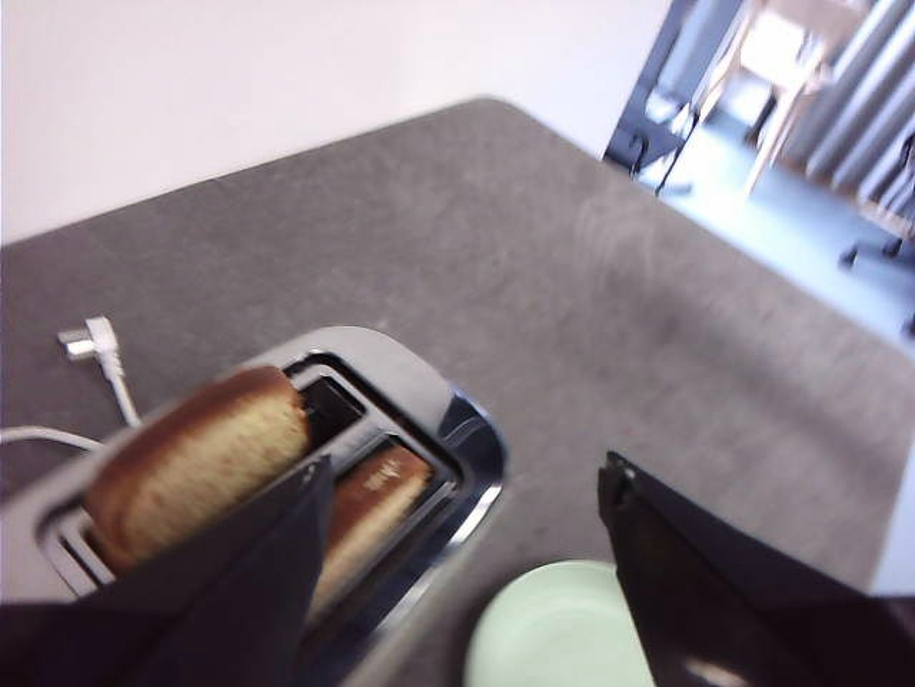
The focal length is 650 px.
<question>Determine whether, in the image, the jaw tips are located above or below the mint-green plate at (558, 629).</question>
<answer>above</answer>
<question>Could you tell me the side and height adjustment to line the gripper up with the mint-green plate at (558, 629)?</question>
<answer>right 6.5 cm, then down 29.1 cm</answer>
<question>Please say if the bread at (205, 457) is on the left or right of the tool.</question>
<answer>left</answer>
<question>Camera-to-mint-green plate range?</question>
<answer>47.6 cm</answer>
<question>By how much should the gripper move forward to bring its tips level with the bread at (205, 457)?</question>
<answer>15.2 cm</answer>
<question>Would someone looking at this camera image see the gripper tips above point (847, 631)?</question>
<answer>yes</answer>
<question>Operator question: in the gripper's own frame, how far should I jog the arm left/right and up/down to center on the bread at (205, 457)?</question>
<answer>left 12.0 cm, then down 8.0 cm</answer>
